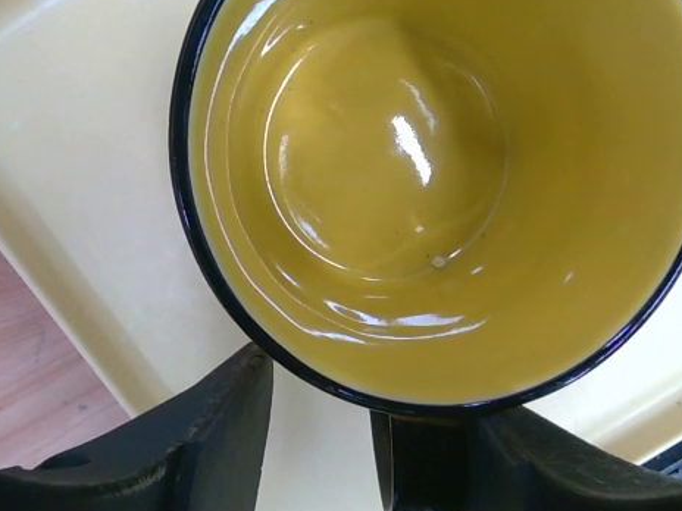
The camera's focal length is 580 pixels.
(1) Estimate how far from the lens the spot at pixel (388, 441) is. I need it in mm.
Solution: Depth: 112 millimetres.
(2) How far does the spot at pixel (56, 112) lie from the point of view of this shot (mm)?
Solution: Roughly 163 millimetres.
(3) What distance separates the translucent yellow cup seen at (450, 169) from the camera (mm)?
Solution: The camera is 148 millimetres from the translucent yellow cup seen at (450, 169).
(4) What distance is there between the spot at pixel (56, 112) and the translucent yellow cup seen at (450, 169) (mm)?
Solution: About 109 millimetres.
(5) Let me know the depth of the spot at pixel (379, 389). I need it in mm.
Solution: Its depth is about 96 millimetres.
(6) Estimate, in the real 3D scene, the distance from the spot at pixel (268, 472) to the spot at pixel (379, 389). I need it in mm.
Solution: Close to 106 millimetres.
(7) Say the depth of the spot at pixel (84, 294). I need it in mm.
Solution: About 170 millimetres.
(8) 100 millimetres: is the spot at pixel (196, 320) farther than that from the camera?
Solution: Yes.
